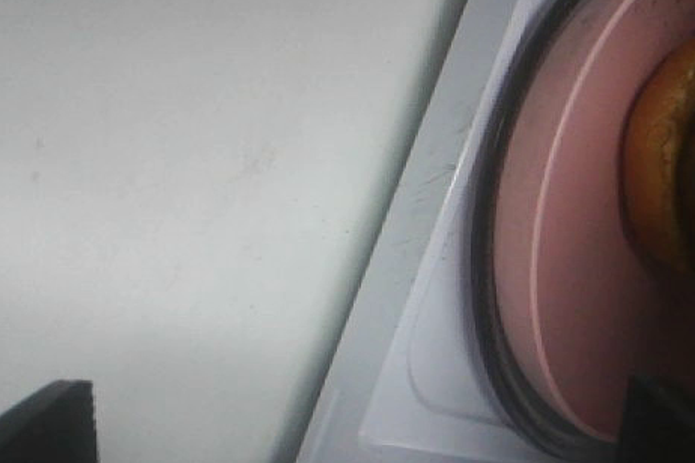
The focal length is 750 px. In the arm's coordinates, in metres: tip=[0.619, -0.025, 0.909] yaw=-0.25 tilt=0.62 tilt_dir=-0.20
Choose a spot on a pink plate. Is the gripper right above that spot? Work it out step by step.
Pink plate: at (593, 316)
Spot straight below the gripper: (61, 198)
Gap right in the image: about 0.197 m
Gap up in the image: about -0.069 m
Image right, in the arm's axes = (cos(yaw), sin(yaw)) = (cos(-0.25), sin(-0.25)) = (0.969, -0.247)
Image up, in the arm's axes = (-sin(yaw), cos(yaw)) = (0.247, 0.969)
Move = gap right * image right + gap up * image up = 0.197 * (0.969, -0.247) + (-0.069) * (0.247, 0.969) = (0.174, -0.116) m
Target = tip + move = (0.619, -0.025) + (0.174, -0.116) = (0.793, -0.141) m
Distance to move = sqrt(0.174^2 + (-0.116)^2) = 0.209 m
Lined up (within 0.02 m)? 0.209 >= 0.02, so no
